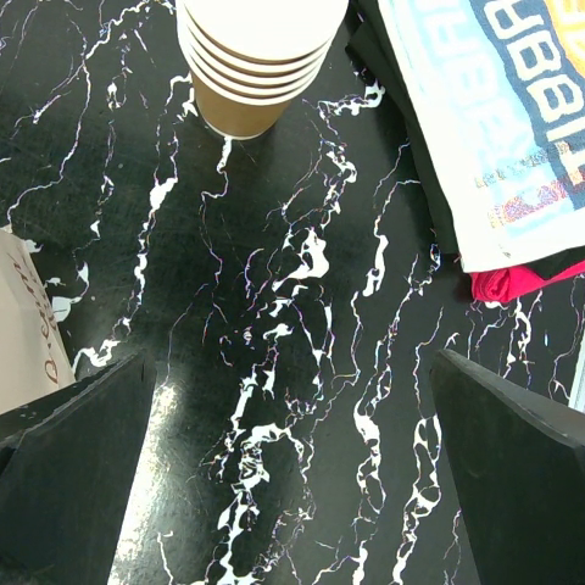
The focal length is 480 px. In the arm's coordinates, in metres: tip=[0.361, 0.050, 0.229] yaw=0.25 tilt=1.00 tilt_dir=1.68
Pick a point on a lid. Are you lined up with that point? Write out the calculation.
Lid: pixel (258, 29)
Going straight down, the gripper lands at: (233, 354)
Gap right in the image ≈ -0.002 m
Gap up in the image ≈ 0.158 m
Image right, in the arm's axes = (cos(yaw), sin(yaw)) = (cos(0.25), sin(0.25)) = (0.969, 0.247)
Image up, in the arm's axes = (-sin(yaw), cos(yaw)) = (-0.247, 0.969)
Move = gap right · image right + gap up · image up = -0.002 · (0.969, 0.247) + 0.158 · (-0.247, 0.969) = (-0.041, 0.153) m
Target = tip + move = (0.361, 0.050) + (-0.041, 0.153) = (0.320, 0.203) m
Distance to move = √((-0.041)² + 0.153²) = 0.158 m
Lined up (within 0.02 m)? 0.158 ≥ 0.02, so no
